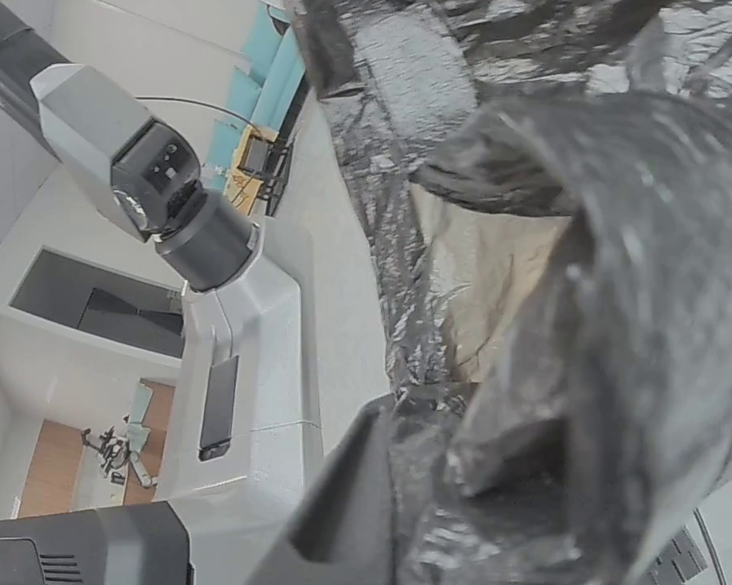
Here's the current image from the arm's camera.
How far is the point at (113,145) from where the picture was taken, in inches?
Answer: 12 inches
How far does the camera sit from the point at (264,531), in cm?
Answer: 24 centimetres
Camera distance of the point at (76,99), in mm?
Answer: 279 millimetres
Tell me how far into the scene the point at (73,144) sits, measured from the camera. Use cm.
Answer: 28 centimetres
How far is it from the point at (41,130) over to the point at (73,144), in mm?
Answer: 31 millimetres
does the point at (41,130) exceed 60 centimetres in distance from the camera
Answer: no
